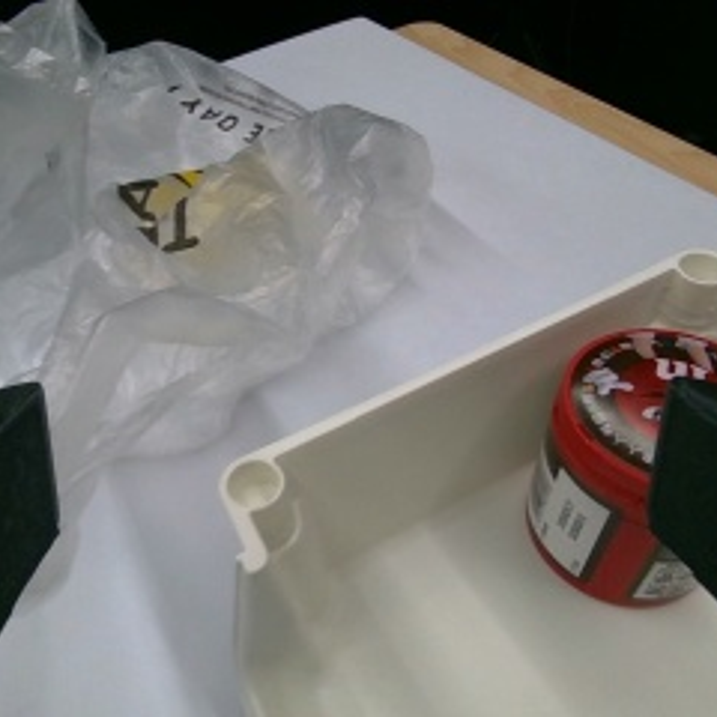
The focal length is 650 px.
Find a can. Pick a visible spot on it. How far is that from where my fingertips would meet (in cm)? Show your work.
Where the fingertips would meet: at (346, 396), depth ≈ 11.2 cm
Can: at (619, 461), depth ≈ 18.6 cm
Ahead = object depth − fingertip depth = 18.6 − 11.2 = 7.4 cm
Right of the fingertips ≈ 8.5 cm
Down from the fingertips ≈ 2.3 cm
Total distance = √(ahead² + right² + down²) = √(7.4² + 8.5² + 2.3²) = 11.5 cm
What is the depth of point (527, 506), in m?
0.254
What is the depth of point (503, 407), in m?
0.233
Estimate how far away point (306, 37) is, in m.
0.600
